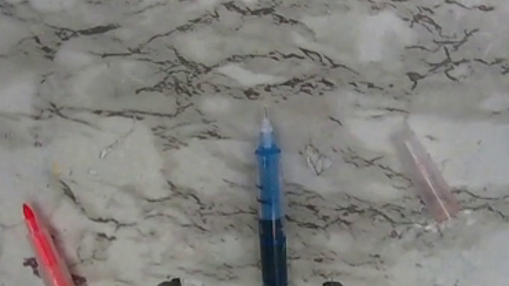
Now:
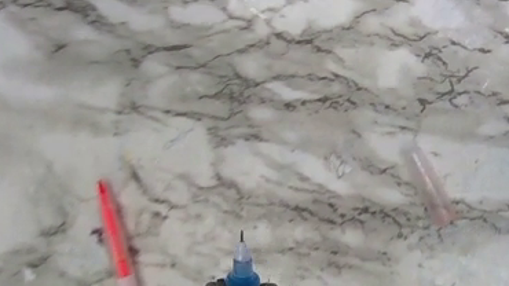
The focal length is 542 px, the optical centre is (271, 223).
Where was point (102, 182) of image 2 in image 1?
[28, 203]
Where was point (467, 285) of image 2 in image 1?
[471, 281]
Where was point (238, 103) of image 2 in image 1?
[187, 95]
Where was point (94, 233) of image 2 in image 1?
[27, 264]
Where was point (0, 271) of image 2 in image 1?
out of view
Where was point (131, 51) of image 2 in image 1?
[41, 38]
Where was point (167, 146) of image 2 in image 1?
[103, 154]
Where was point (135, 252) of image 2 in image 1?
[81, 281]
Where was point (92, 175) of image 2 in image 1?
[14, 196]
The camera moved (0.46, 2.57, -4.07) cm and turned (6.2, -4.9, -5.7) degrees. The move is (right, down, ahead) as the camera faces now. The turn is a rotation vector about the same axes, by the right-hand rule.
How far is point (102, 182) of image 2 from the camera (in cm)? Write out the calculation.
Same point in image 1: (28, 203)
Lens distortion: small
Corrected for the turn = (28, 203) rotated by (-6.2, 4.9, 5.7) degrees = (82, 240)
Disparity in y = 240 - 182 = 58 px
Pixels from centre = 240 - 223 = 17 px
Depth = (focal length * move down - pixels from centre * move ahead) / disparity = (542 * 2.57 - 17 * (-4.07)) / 58 = (1392.94 - (-69.19)) / 58 = 1462.13 / 58 = 25.2 cm
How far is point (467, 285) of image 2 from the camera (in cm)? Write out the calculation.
Same point in image 1: (471, 281)
Lens distortion: small
Corrected for the turn = (471, 281) rotated by (-6.2, 4.9, 5.7) degrees = (520, 368)
Disparity in y = 368 - 285 = 83 px
Pixels from centre = 368 - 223 = 145 px
Depth = (focal length * move down - pixels from centre * move ahead) / disparity = (542 * 2.57 - 145 * (-4.07)) / 83 = (1392.94 - (-590.15)) / 83 = 1983.09 / 83 = 23.9 cm
